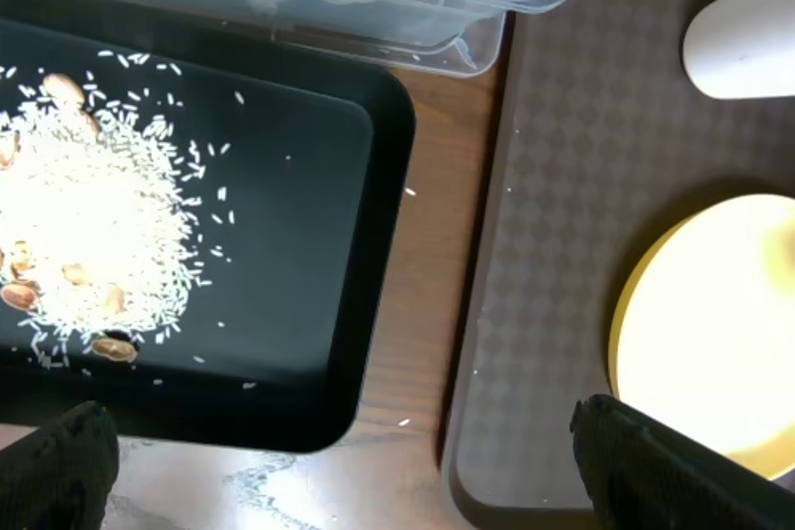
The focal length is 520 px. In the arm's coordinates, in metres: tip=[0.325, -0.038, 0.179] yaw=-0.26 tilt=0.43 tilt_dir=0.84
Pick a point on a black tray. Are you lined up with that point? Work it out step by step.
Black tray: at (353, 275)
Going straight down, the gripper lands at: (266, 280)
Offset right in the image ≈ 0.047 m
Offset up in the image ≈ 0.002 m
Image right, in the arm's axes = (cos(yaw), sin(yaw)) = (cos(-0.26), sin(-0.26)) = (0.966, -0.257)
Image up, in the arm's axes = (-sin(yaw), cos(yaw)) = (0.257, 0.966)
Move = offset right * image right + offset up * image up = 0.047 * (0.966, -0.257) + 0.002 * (0.257, 0.966) = (0.046, -0.010) m
New position = tip + move = (0.325, -0.038) + (0.046, -0.010) = (0.371, -0.048) m
Length of the move = sqrt(0.046^2 + (-0.010)^2) = 0.047 m
Lined up (within 0.02 m)? 0.047 >= 0.02, so no
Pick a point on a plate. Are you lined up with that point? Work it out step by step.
Plate: at (736, 339)
Going straight down, the gripper lands at: (266, 280)
Offset right in the image ≈ 0.306 m
Offset up in the image ≈ -0.044 m
Image right, in the arm's axes = (cos(yaw), sin(yaw)) = (cos(-0.26), sin(-0.26)) = (0.966, -0.257)
Image up, in the arm's axes = (-sin(yaw), cos(yaw)) = (0.257, 0.966)
Move = offset right * image right + offset up * image up = 0.306 * (0.966, -0.257) + (-0.044) * (0.257, 0.966) = (0.284, -0.121) m
New position = tip + move = (0.325, -0.038) + (0.284, -0.121) = (0.609, -0.159) m
Length of the move = sqrt(0.284^2 + (-0.121)^2) = 0.309 m
Lined up (within 0.02 m)? 0.309 >= 0.02, so no
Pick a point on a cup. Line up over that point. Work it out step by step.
Cup: at (768, 27)
Going straight down, the gripper lands at: (266, 280)
Offset right in the image ≈ 0.236 m
Offset up in the image ≈ 0.128 m
Image right, in the arm's axes = (cos(yaw), sin(yaw)) = (cos(-0.26), sin(-0.26)) = (0.966, -0.257)
Image up, in the arm's axes = (-sin(yaw), cos(yaw)) = (0.257, 0.966)
Move = offset right * image right + offset up * image up = 0.236 * (0.966, -0.257) + 0.128 * (0.257, 0.966) = (0.261, 0.063) m
New position = tip + move = (0.325, -0.038) + (0.261, 0.063) = (0.586, 0.025) m
Length of the move = sqrt(0.261^2 + 0.063^2) = 0.268 m
Lined up already (within 0.02 m)? 0.268 >= 0.02, so no
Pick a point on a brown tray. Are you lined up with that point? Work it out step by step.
Brown tray: at (545, 275)
Going straight down, the gripper lands at: (266, 280)
Offset right in the image ≈ 0.163 m
Offset up in the image ≈ 0.000 m
Image right, in the arm's axes = (cos(yaw), sin(yaw)) = (cos(-0.26), sin(-0.26)) = (0.966, -0.257)
Image up, in the arm's axes = (-sin(yaw), cos(yaw)) = (0.257, 0.966)
Move = offset right * image right + offset up * image up = 0.163 * (0.966, -0.257) + 0.000 * (0.257, 0.966) = (0.157, -0.042) m
New position = tip + move = (0.325, -0.038) + (0.157, -0.042) = (0.482, -0.080) m
Length of the move = sqrt(0.157^2 + (-0.042)^2) = 0.163 m
Lined up (within 0.02 m)? 0.163 >= 0.02, so no
